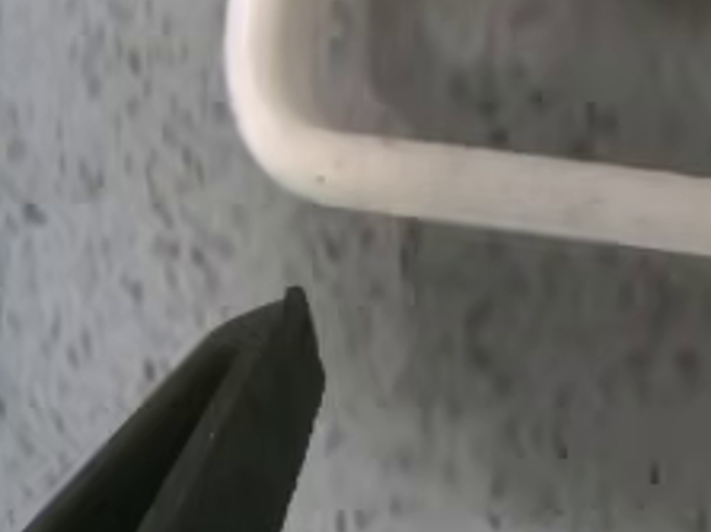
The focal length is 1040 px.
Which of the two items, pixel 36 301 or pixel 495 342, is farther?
pixel 36 301

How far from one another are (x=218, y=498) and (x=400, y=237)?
0.076 meters

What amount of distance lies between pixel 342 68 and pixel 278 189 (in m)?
0.022

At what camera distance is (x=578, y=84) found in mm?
162

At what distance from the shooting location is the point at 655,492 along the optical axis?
0.158 m

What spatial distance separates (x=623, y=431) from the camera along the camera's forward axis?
160 millimetres

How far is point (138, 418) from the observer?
108 mm

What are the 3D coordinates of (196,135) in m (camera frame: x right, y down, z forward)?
(-0.024, -0.021, 0.181)

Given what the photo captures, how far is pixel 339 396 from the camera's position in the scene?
17.4 centimetres

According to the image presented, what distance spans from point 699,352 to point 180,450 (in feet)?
0.282

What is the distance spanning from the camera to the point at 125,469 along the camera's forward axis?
0.335ft

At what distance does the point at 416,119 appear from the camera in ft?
0.558

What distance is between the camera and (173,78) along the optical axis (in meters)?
0.182

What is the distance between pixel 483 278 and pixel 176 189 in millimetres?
52

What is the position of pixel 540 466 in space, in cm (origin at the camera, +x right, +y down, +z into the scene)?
(2.9, 3.2, 16.4)

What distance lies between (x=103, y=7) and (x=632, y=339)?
0.330ft

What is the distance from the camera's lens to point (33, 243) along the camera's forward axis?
190mm

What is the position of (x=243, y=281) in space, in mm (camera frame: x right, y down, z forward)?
(-17, 3, 179)

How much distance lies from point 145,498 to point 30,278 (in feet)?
0.317
